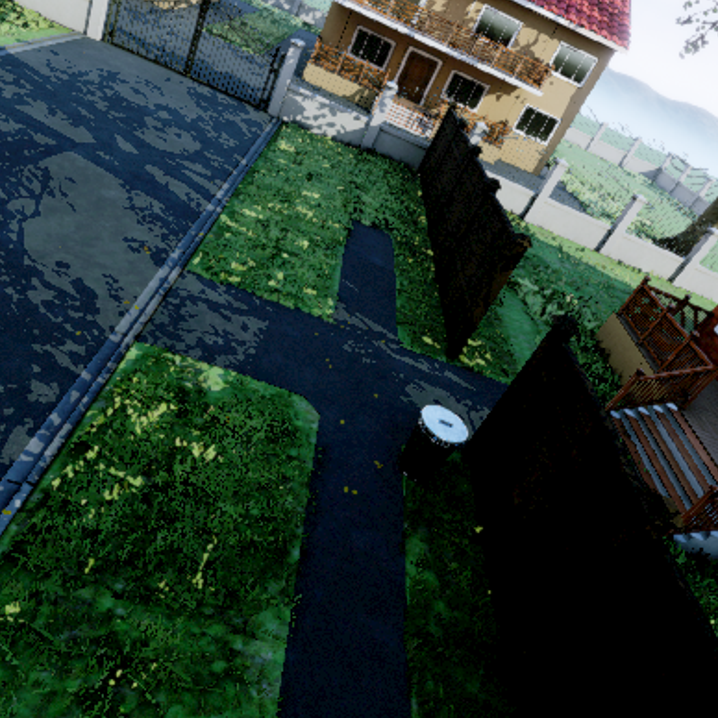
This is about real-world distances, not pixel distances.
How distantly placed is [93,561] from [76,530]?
0.39 meters

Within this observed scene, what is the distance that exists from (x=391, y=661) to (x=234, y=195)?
34.0 ft

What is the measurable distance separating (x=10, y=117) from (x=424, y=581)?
39.2 feet

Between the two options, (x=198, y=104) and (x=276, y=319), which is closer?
(x=276, y=319)

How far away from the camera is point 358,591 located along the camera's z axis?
644 cm

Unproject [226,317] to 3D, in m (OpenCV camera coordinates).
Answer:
(-2.13, -0.70, 9.31)

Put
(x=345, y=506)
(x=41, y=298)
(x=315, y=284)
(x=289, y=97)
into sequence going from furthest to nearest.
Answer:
(x=289, y=97) → (x=315, y=284) → (x=41, y=298) → (x=345, y=506)

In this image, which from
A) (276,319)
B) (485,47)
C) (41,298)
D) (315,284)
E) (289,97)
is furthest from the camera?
(485,47)

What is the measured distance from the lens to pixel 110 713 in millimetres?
4605

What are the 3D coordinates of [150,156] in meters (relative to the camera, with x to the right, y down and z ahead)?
(-4.78, -4.67, 12.96)

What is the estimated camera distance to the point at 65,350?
24.3ft

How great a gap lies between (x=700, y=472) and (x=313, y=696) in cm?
777

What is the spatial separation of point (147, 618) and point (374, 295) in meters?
7.90

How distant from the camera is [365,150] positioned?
66.3 ft

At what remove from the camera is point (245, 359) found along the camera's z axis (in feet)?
28.4

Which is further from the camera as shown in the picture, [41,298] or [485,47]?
[485,47]

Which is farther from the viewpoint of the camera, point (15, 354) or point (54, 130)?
point (54, 130)

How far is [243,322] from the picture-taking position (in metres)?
9.36

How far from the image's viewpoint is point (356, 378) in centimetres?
941

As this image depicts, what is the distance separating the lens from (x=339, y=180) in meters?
16.7

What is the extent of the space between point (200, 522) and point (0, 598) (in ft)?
6.12

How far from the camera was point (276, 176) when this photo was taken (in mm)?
14928

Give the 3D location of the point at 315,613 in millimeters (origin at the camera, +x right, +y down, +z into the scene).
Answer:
(-448, 2471, 6022)
